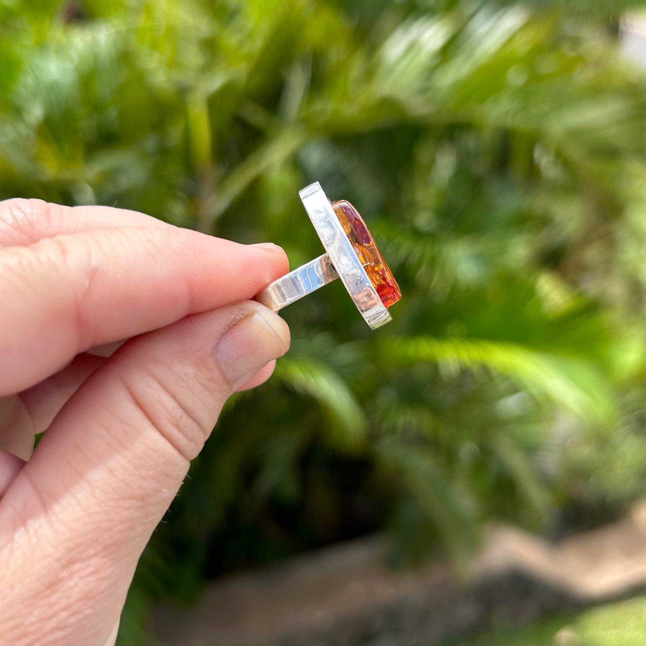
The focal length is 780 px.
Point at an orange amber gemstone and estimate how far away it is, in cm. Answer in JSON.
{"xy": [368, 252], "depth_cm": 12.2}
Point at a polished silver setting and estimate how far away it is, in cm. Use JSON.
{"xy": [327, 265], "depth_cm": 12.2}
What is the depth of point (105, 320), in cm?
11.8
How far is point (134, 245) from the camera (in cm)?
11.6
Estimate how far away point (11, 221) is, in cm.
12.8
